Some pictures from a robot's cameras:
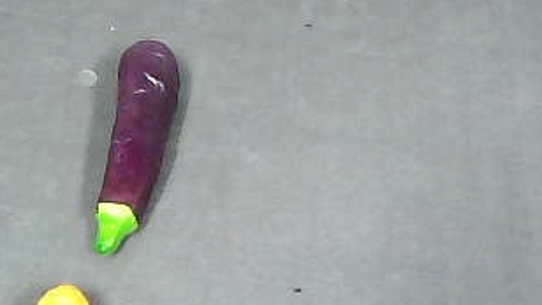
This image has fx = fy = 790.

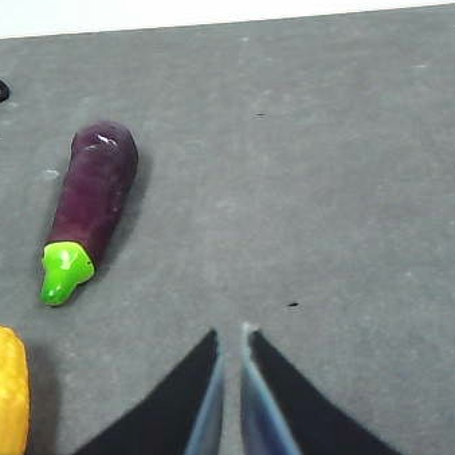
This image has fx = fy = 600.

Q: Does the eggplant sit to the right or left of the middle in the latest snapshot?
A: left
